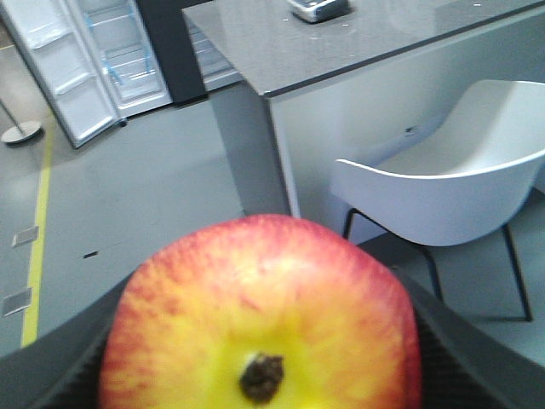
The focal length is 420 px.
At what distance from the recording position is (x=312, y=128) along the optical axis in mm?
1001

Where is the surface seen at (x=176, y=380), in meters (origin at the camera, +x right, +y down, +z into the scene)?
(-0.017, 0.034, 0.077)

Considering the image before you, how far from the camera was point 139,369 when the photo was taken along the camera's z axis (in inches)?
3.09

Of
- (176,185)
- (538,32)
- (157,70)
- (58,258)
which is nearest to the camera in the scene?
(538,32)

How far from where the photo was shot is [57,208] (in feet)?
7.483

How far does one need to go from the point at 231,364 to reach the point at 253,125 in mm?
973

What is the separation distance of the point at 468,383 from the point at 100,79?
2.910m

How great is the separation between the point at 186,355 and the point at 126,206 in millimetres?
2218

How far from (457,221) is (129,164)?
199.3 centimetres

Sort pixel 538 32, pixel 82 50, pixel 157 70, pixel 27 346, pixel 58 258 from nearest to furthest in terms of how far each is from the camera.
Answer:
1. pixel 27 346
2. pixel 538 32
3. pixel 58 258
4. pixel 82 50
5. pixel 157 70

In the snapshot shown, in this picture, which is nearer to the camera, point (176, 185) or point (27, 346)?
point (27, 346)

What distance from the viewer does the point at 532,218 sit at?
1.669m

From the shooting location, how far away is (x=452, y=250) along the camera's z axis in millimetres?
1603

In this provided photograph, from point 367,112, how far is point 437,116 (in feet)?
0.964

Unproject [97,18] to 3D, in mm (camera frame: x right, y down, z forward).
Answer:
(-1204, -1209, 2943)

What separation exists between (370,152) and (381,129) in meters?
0.073

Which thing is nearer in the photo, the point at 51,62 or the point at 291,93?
the point at 291,93

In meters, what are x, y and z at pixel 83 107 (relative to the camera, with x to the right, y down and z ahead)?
(-1.161, -0.524, 2.627)

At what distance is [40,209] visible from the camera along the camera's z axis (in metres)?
2.305

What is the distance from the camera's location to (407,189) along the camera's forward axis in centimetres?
89.3

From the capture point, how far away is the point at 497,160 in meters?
1.189

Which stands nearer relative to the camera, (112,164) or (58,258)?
(58,258)

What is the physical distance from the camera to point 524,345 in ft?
4.234
